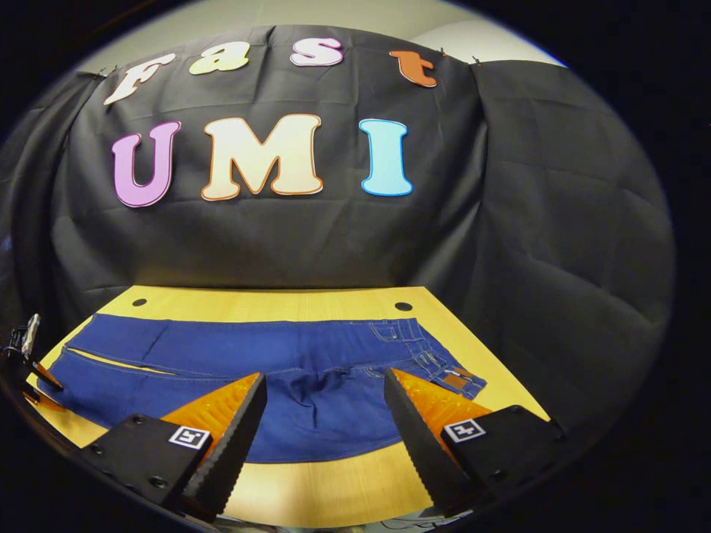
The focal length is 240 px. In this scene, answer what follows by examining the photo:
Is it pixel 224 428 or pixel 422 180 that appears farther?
pixel 422 180

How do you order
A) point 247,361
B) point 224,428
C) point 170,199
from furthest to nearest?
point 170,199, point 247,361, point 224,428

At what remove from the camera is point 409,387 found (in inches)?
4.82

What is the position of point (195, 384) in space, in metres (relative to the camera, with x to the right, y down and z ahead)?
(-0.273, 0.239, 0.302)

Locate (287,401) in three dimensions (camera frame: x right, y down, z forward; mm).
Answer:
(-102, 249, 319)

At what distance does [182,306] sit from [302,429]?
1.851 feet

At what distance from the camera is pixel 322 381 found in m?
0.366

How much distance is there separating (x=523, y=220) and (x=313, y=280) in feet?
2.876

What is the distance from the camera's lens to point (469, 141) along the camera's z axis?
831 mm

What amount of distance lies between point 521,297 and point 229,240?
3.667ft

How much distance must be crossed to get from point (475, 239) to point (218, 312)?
3.416ft

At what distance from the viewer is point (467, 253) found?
0.980 m

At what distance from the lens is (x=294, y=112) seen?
2.012 feet

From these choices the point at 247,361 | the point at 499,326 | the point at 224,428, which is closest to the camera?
the point at 224,428

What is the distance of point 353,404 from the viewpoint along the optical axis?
0.333 meters

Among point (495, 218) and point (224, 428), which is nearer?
point (224, 428)

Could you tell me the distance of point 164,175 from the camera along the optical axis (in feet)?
1.828

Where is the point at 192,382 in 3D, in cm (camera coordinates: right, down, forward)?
(-28.4, 23.8, 30.5)

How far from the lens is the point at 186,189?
0.607m

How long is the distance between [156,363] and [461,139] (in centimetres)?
129.6

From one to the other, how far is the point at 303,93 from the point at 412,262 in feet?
2.690

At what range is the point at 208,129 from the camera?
0.551 meters

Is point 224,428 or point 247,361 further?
point 247,361
